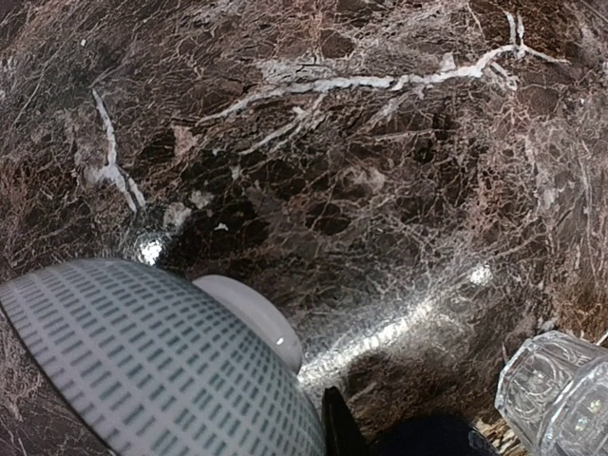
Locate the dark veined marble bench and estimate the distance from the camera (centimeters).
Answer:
(380,190), 14.6 centimeters

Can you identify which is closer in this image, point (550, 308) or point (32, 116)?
point (32, 116)

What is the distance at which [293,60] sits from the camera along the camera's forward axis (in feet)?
0.455

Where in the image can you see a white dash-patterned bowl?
[142, 361]

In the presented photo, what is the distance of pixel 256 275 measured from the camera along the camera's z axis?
14.8cm

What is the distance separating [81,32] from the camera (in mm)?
132

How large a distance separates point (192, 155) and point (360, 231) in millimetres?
84

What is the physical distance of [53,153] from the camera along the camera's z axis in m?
0.138

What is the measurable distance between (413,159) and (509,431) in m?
0.200

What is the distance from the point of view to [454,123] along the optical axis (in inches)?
5.65

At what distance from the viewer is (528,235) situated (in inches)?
5.92

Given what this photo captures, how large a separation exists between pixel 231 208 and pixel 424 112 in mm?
102

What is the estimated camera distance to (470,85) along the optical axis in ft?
0.465

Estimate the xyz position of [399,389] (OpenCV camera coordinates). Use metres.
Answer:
(0.056, 0.087, 0.156)

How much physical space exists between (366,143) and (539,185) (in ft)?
0.350

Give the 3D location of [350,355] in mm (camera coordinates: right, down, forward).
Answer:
(27, 63, 153)

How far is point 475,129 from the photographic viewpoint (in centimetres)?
14.4
